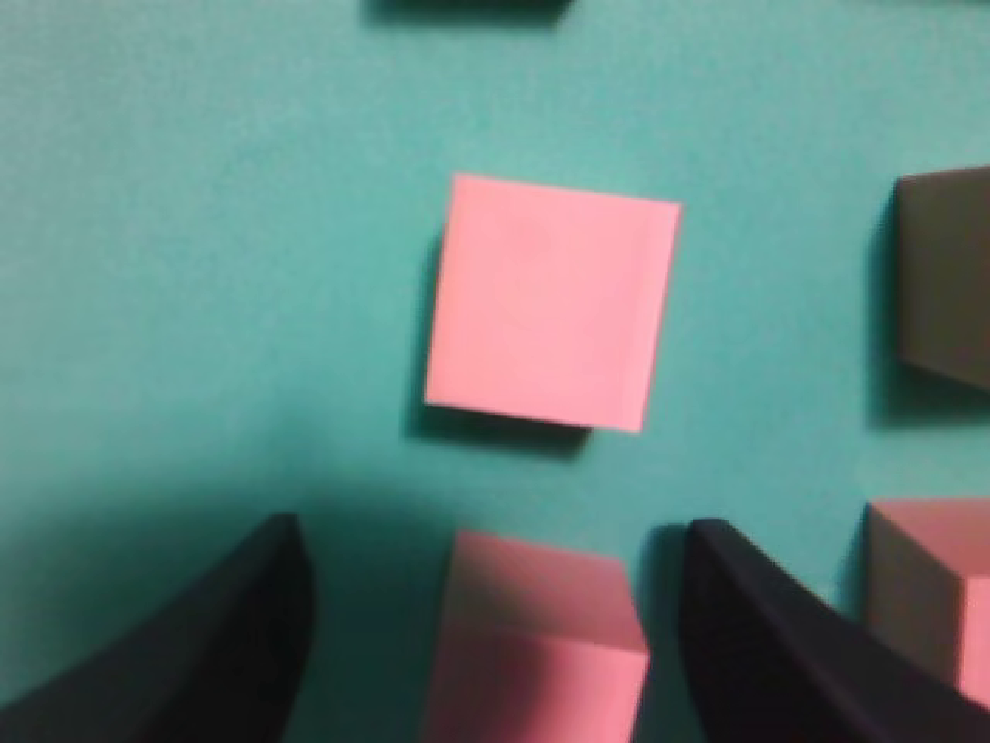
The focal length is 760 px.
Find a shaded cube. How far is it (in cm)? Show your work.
Location: (944, 279)
Endpoints: (942, 172), (942, 373)
Size in pixels = 373 - 172 = 201 px
Physical size ~ 3.0 cm
Distance from the camera = focal length * physical size / size in pixels = 760 * 3.0 / 201 = 11.3 cm
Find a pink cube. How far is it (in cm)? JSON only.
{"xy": [928, 596], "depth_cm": 11.4}
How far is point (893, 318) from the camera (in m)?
0.128
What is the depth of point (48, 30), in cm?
12.7
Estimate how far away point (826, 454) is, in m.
0.133
